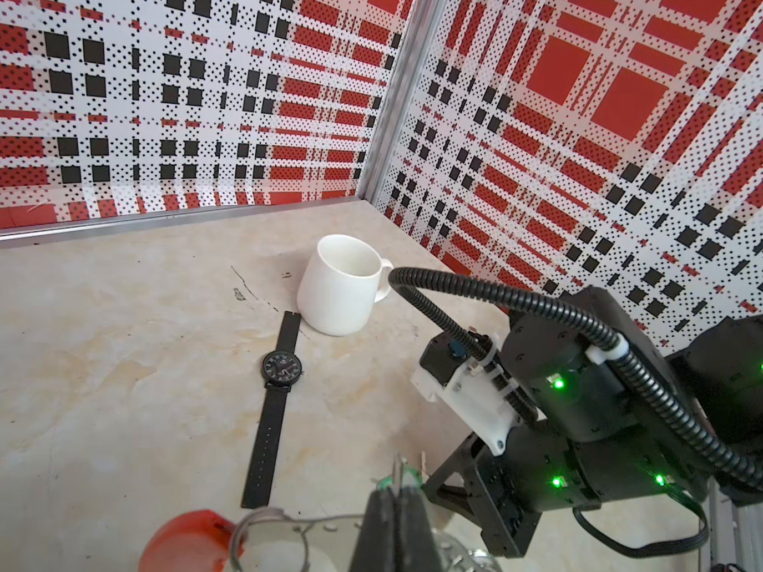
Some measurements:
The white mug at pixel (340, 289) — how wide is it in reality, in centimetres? Roughly 8.9 cm.
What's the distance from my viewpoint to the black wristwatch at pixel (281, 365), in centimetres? Roughly 39.2 cm.
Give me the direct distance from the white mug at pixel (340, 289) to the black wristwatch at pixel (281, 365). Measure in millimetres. Roughly 98 mm.
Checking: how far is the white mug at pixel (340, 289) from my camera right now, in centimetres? Roughly 41.7 cm.
